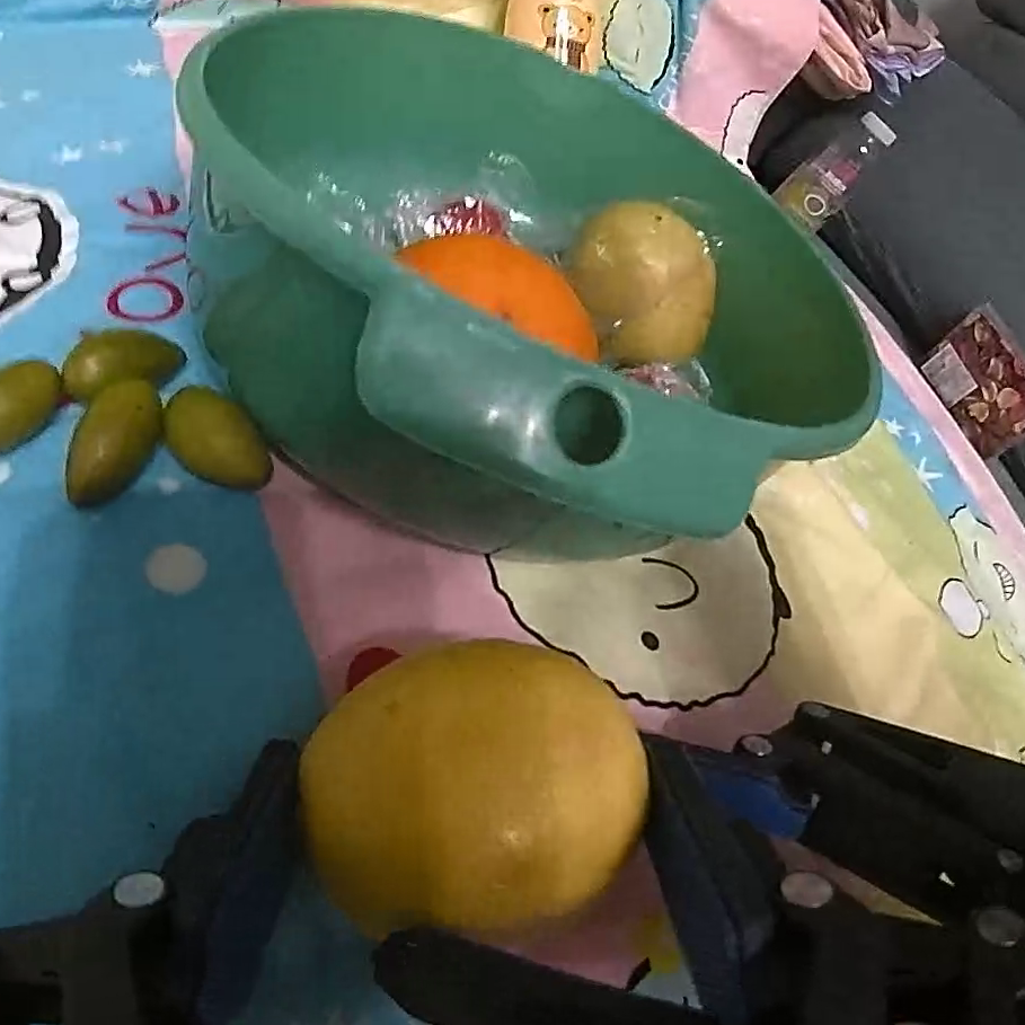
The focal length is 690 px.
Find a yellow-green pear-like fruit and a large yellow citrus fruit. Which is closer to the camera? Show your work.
Yellow-green pear-like fruit: pixel (647, 280), depth ≈ 20.9 cm
Large yellow citrus fruit: pixel (476, 783), depth ≈ 9.3 cm
Comparison: 9.3 < 20.9
Answer: large yellow citrus fruit
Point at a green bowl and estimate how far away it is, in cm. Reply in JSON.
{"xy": [705, 487], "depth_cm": 10.8}
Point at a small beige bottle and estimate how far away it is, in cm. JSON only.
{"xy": [554, 0], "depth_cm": 34.6}
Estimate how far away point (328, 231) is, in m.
0.09
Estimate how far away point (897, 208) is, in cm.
56.0
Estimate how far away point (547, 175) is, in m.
0.24
